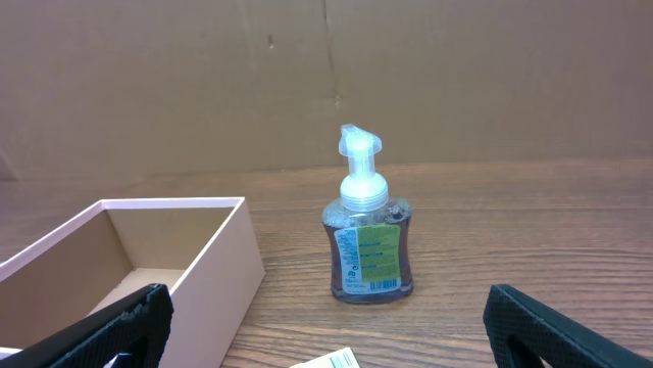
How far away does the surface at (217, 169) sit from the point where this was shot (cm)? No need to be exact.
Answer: 69cm
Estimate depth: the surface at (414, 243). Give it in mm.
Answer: 404mm
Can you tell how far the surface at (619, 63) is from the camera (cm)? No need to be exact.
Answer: 49cm
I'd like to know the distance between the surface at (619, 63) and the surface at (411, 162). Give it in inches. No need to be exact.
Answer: 13in
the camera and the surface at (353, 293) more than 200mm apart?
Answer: Yes
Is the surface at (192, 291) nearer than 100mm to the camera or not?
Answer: No
